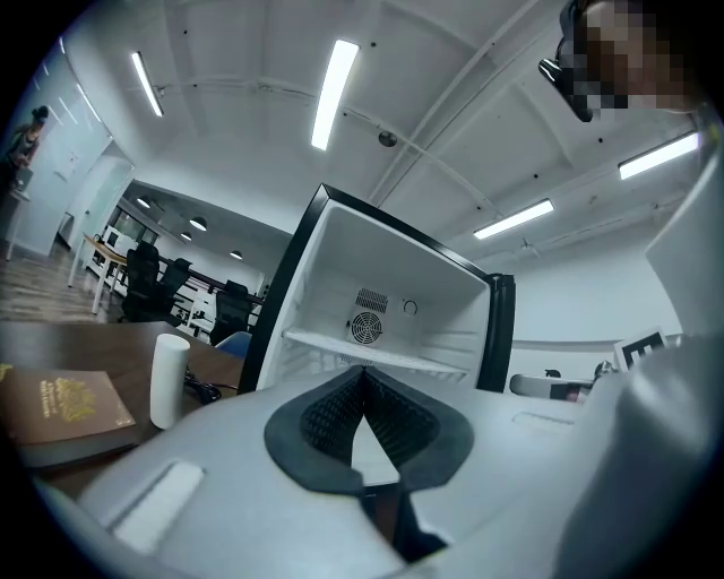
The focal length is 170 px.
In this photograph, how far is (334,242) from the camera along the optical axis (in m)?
0.31

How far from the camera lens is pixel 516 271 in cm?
271.0

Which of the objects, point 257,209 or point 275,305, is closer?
point 275,305

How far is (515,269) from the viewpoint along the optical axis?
273.2cm

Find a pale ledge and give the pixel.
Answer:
(375,352)

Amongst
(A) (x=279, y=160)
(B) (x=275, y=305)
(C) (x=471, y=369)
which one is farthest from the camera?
(A) (x=279, y=160)

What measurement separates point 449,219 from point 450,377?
9.909 feet

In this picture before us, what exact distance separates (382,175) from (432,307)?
2407mm

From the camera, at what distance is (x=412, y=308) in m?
0.49

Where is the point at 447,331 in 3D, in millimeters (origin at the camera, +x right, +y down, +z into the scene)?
(205, 115, 389)

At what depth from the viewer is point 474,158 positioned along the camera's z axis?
1584 millimetres

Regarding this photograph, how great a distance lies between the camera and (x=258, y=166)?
216.4cm

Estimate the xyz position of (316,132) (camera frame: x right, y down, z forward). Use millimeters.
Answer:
(-508, -1617, 1413)

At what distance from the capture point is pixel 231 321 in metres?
1.70

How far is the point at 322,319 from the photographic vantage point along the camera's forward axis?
1.299ft

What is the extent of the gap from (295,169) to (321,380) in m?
3.07

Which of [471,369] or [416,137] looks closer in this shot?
[471,369]

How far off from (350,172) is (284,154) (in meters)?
1.04
